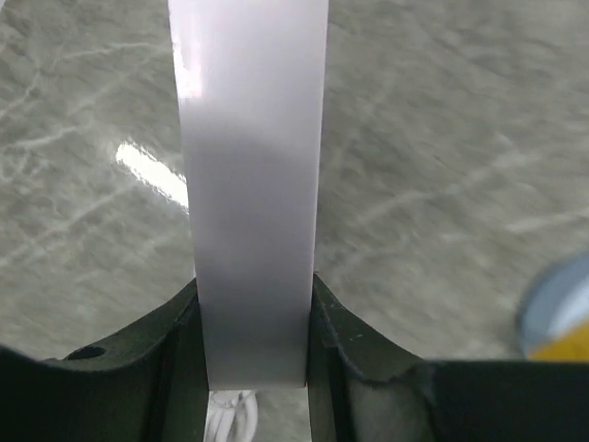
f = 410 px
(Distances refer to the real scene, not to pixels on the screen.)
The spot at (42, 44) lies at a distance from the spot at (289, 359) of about 0.213 metres.
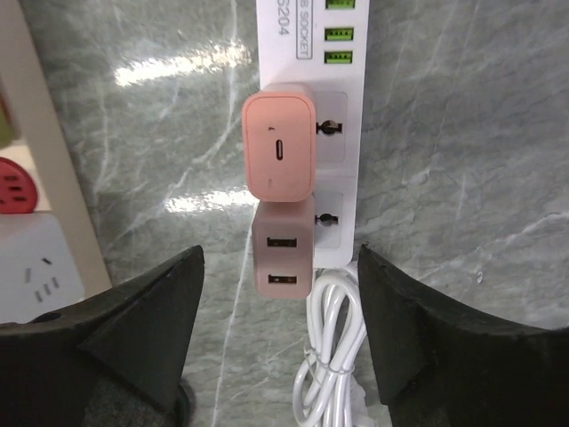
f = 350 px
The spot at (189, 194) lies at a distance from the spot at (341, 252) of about 0.104 metres.
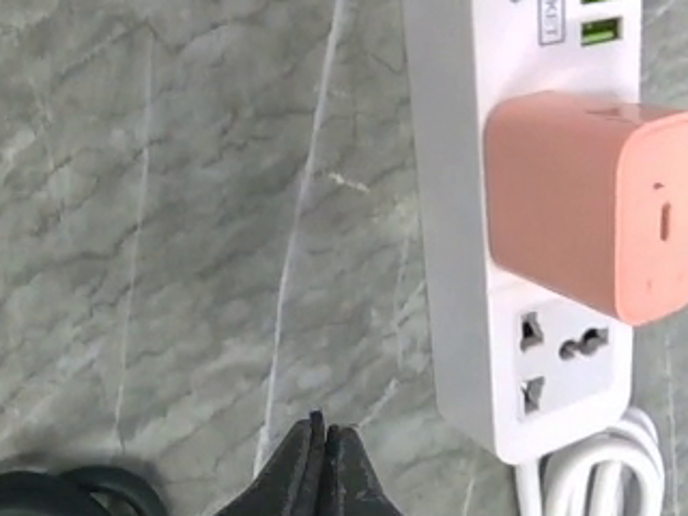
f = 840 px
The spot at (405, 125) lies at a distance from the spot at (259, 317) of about 0.062 metres.
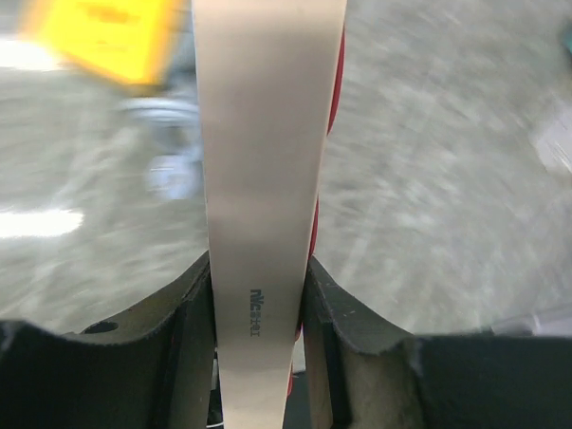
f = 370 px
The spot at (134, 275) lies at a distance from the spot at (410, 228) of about 0.300 metres.
